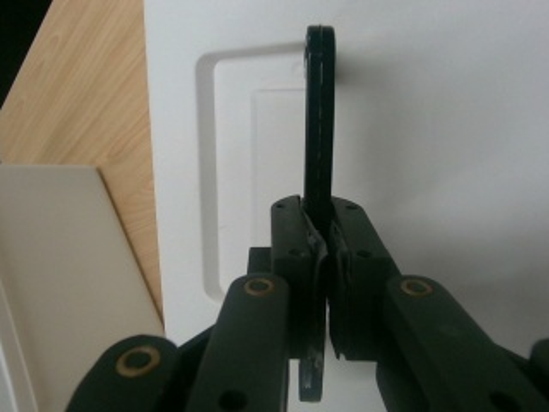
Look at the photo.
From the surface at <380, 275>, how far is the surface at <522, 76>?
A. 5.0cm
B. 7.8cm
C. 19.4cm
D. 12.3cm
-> D. 12.3cm
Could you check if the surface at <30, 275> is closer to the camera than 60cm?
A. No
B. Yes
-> B. Yes
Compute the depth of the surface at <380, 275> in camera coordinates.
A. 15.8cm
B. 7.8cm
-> B. 7.8cm
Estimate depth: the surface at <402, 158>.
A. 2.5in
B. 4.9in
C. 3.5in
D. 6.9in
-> D. 6.9in
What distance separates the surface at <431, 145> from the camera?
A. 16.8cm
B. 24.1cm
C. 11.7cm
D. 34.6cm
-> A. 16.8cm
